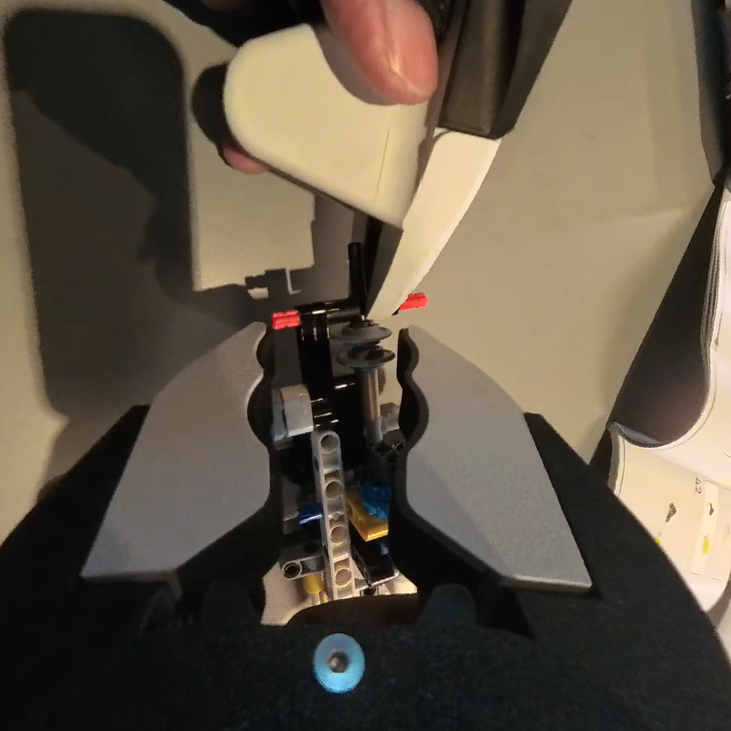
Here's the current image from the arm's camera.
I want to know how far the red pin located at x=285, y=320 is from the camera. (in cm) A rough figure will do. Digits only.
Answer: 12
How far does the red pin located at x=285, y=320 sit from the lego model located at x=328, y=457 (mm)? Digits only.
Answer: 44
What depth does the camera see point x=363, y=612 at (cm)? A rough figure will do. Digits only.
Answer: 11
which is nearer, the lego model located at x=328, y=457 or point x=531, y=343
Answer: lego model located at x=328, y=457
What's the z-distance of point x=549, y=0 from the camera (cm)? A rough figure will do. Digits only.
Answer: 8
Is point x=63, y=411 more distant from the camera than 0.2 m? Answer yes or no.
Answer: No.
